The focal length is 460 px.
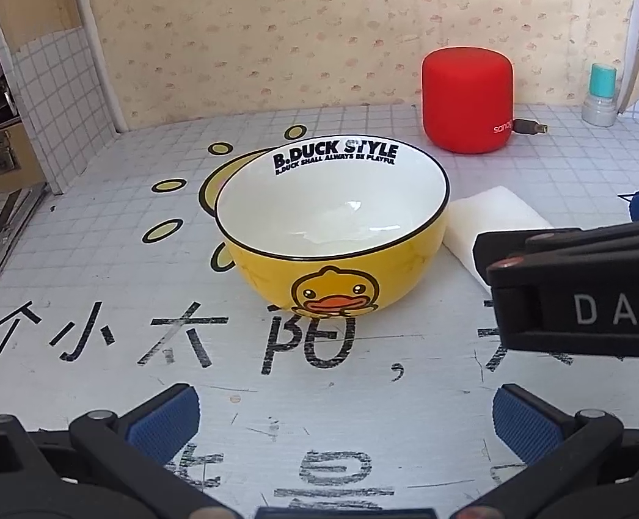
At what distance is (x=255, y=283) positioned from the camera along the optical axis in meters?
0.21

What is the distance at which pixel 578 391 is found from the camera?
0.18 metres

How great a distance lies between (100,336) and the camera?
25.4cm

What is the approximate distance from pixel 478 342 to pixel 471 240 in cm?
6.4

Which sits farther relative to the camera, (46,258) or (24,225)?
(24,225)

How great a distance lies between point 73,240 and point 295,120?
0.824ft

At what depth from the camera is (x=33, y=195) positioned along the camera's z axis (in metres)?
0.40

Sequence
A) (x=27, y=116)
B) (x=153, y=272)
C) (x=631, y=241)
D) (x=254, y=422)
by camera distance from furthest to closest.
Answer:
(x=27, y=116) → (x=153, y=272) → (x=254, y=422) → (x=631, y=241)

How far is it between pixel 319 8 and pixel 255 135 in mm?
147

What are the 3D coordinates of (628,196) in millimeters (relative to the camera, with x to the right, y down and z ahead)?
(240, -52, 294)

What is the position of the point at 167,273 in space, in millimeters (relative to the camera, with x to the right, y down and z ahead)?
(-101, 9, 291)

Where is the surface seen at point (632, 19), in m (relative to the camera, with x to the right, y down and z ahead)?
(0.327, -0.262, 0.348)

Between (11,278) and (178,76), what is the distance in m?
0.29

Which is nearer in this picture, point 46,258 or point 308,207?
point 308,207

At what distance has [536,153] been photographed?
35.7 cm

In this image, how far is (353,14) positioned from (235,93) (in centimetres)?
15.9

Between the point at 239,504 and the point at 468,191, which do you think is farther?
the point at 468,191

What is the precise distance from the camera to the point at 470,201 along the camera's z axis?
0.28 meters

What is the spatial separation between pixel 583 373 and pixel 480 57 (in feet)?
0.87

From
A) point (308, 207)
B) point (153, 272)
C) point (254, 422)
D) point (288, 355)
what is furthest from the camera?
point (153, 272)

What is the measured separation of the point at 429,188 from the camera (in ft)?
0.75

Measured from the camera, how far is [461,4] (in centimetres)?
38.3

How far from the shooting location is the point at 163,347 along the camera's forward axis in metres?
0.24
